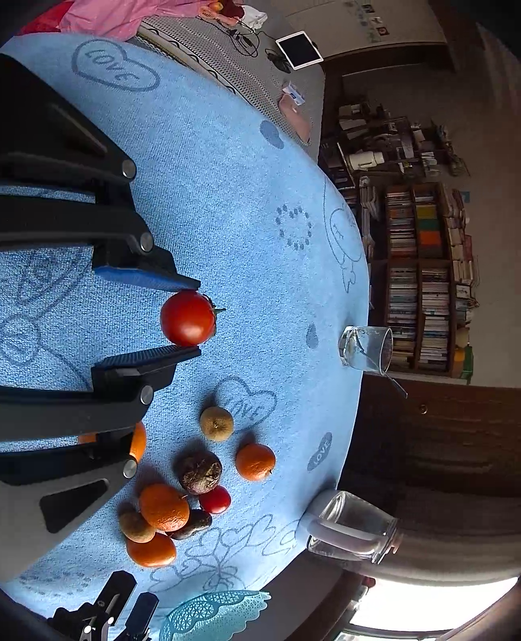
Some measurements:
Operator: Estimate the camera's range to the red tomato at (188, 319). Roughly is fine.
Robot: The camera is 0.11 m from the red tomato at (188, 319).
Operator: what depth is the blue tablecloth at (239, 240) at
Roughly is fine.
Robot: 0.19 m from the camera.
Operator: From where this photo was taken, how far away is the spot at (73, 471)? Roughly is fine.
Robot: Around 0.04 m.
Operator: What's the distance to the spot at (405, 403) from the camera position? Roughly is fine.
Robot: Approximately 1.52 m.
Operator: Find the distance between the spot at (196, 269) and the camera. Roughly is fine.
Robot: 0.17 m or so.
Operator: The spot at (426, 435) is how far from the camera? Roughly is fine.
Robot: 1.34 m.
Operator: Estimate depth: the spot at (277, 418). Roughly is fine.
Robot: 0.25 m or so.
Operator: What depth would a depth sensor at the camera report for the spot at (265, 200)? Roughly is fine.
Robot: 0.21 m.
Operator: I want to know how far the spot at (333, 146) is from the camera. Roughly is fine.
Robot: The camera is 1.34 m from the spot at (333, 146).
